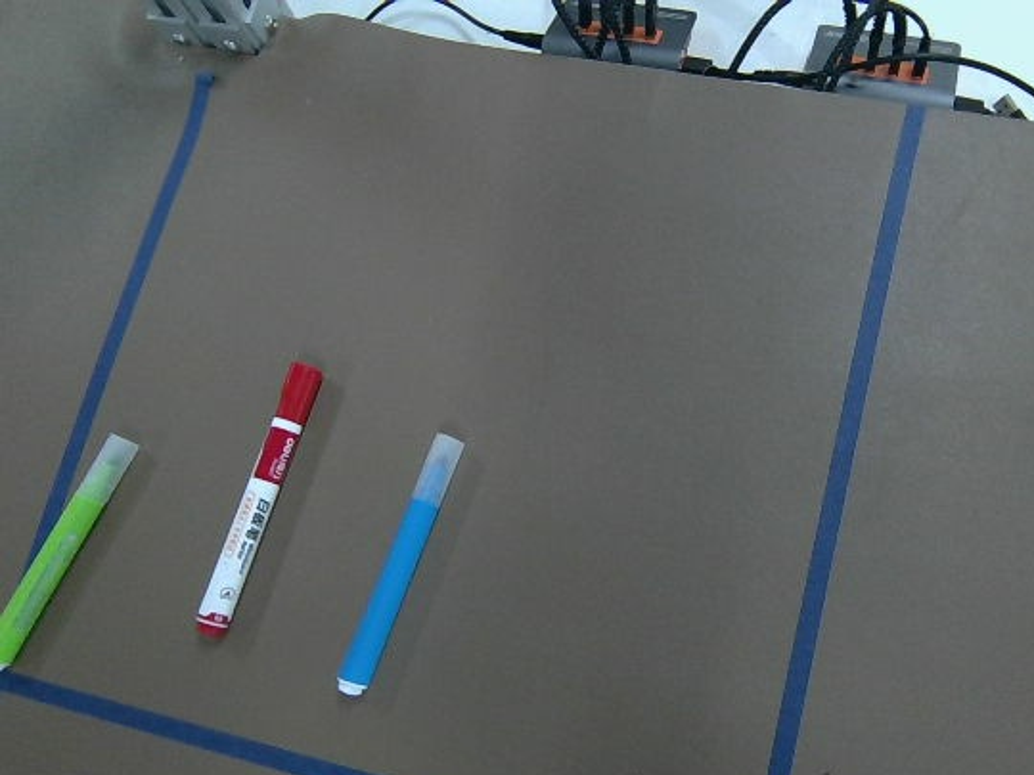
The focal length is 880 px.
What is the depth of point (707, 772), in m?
0.405
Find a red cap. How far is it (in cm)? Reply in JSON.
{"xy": [303, 377], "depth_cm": 46.1}
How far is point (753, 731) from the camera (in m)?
0.407
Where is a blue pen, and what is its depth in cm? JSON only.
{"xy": [372, 636], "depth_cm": 42.7}
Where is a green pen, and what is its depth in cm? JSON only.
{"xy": [83, 511], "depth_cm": 45.9}
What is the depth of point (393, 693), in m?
0.429
